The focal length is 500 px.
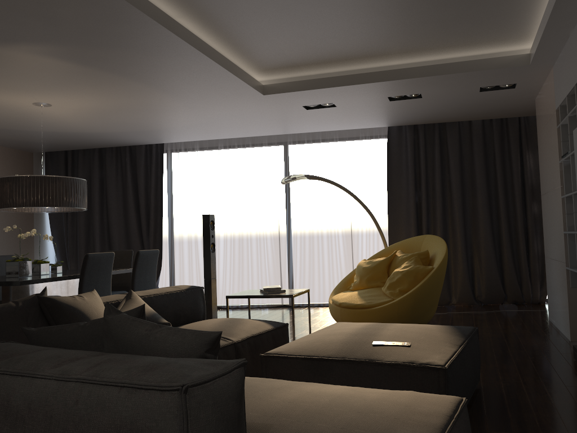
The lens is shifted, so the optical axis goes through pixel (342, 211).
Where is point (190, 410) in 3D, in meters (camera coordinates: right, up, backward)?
(-0.37, -0.48, -1.20)

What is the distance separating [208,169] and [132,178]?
117 centimetres

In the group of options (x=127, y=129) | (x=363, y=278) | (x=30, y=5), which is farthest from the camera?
(x=127, y=129)

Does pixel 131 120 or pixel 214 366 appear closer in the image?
pixel 214 366

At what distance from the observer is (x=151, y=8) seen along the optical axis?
327cm

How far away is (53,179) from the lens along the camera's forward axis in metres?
4.78

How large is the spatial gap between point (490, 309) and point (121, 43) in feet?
16.9

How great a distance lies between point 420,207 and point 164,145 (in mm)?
4069

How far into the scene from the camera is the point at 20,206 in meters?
4.65

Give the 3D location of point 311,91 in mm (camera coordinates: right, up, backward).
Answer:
(-319, 1217, -5008)

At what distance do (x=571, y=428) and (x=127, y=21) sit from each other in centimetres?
359

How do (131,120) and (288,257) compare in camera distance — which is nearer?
(131,120)

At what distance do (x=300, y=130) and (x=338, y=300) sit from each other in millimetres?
2736

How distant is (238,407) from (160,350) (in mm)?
427

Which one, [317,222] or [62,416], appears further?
[317,222]

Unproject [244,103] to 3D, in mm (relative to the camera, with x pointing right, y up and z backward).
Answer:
(-1067, 1169, -5361)

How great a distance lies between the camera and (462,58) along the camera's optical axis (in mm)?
4749

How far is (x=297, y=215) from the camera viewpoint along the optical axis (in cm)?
743

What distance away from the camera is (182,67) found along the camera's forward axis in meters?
4.18

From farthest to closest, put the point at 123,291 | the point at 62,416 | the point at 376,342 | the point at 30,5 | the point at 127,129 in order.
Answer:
the point at 127,129 > the point at 123,291 > the point at 30,5 > the point at 376,342 > the point at 62,416

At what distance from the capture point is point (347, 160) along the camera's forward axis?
24.2ft

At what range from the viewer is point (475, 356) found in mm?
3009

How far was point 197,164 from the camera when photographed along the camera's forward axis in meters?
7.71
